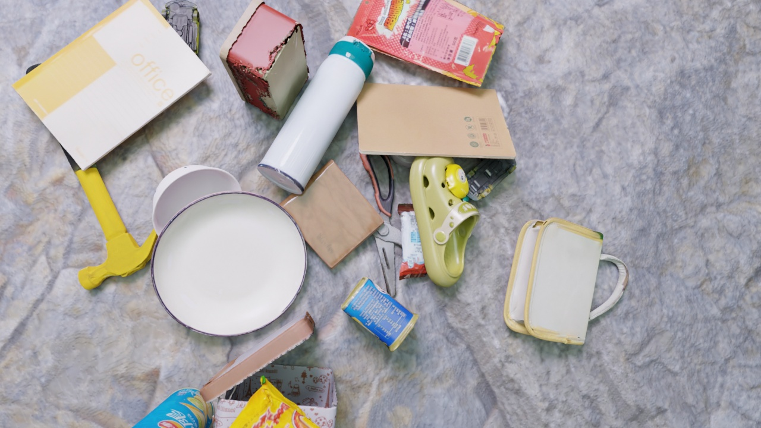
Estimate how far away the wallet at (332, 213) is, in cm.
74.0
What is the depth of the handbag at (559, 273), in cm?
77.0
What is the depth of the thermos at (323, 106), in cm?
73.0
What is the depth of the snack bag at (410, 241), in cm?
74.7
